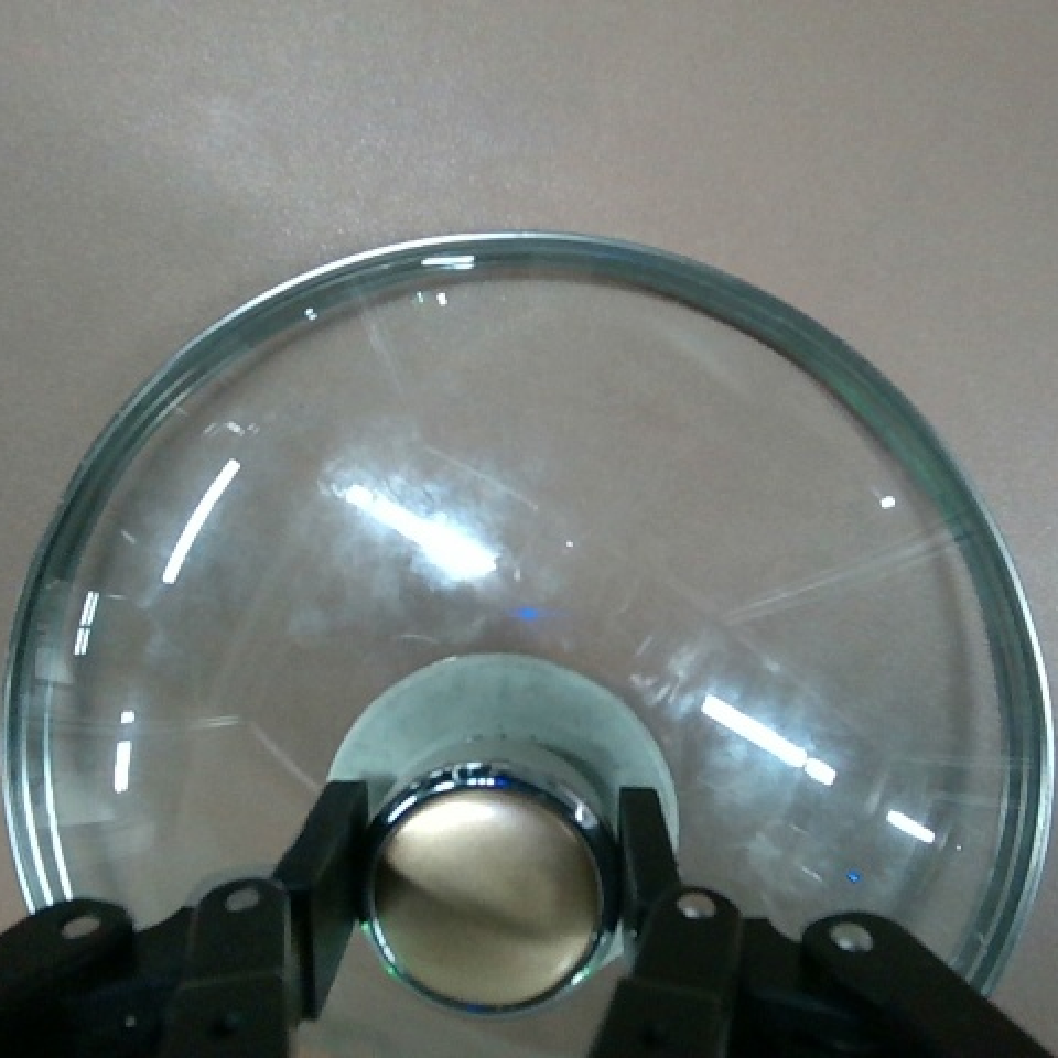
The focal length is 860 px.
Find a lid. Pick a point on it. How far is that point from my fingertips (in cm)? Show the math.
Where the fingertips would meet: at (491, 861), depth ≈ 16.4 cm
Lid: at (477, 501), depth ≈ 19.5 cm
Forward = object depth − fingertip depth = 19.5 − 16.4 = 3.1 cm
Right of the fingertips ≈ -0.5 cm
Down from the fingertips ≈ -7.1 cm
Straight-line distance = √(forward² + right² + down²) = √(3.1² + (-0.5)² + (-7.1)²) = 7.8 cm
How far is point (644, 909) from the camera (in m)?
0.121
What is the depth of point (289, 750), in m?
0.206
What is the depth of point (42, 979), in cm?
9.7
